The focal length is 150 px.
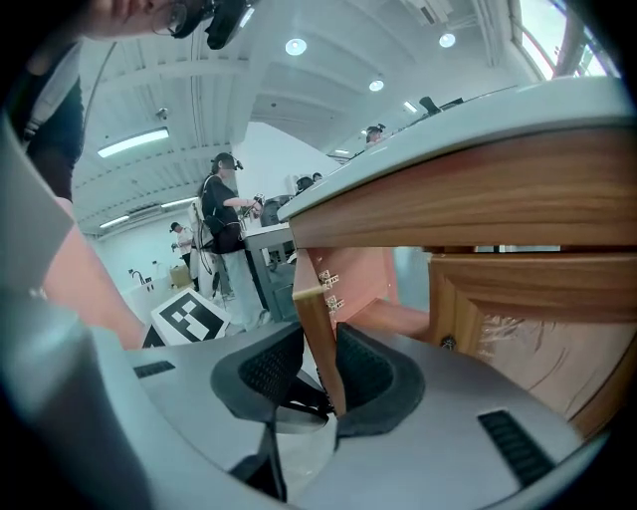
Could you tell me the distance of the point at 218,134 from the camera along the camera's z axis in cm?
215.9

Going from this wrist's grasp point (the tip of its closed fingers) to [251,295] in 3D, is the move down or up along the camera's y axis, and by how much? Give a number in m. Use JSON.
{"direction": "down", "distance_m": 0.349}

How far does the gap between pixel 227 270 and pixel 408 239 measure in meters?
1.326

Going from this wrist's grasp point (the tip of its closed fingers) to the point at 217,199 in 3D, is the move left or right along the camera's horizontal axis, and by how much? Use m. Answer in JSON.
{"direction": "left", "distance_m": 0.769}

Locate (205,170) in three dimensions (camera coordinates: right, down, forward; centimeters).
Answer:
(-304.7, -208.0, 314.2)

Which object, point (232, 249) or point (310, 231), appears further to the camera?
point (232, 249)

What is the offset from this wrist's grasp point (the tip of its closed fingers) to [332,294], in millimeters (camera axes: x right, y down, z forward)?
(42, 73, 298)

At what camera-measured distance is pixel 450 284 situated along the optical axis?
106mm

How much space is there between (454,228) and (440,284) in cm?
5.1

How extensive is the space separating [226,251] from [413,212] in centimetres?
124.3

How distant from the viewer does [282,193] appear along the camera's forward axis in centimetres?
351.2

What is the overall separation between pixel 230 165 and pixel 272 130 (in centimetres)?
356.5

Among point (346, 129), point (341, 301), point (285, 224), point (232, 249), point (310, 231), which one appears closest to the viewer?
point (310, 231)

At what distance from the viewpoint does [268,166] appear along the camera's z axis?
3.300 m

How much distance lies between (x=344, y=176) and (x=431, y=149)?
0.094m

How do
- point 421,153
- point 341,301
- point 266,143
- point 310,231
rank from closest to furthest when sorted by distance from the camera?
1. point 421,153
2. point 310,231
3. point 341,301
4. point 266,143

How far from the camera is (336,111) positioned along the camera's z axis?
5.768 meters

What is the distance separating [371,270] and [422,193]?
41.6cm

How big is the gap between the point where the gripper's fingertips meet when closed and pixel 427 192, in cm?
14.1

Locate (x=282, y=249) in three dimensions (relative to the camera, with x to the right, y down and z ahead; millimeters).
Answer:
(-395, 5, 1528)

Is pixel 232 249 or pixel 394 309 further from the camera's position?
pixel 232 249

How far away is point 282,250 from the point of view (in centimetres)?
153.2

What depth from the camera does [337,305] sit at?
0.400 m

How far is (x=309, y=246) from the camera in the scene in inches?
11.97

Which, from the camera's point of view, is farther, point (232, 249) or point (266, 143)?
point (266, 143)

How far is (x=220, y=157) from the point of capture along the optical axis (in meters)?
1.037

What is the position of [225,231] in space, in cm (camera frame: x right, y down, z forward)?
(-72.4, -13.3, 103.1)
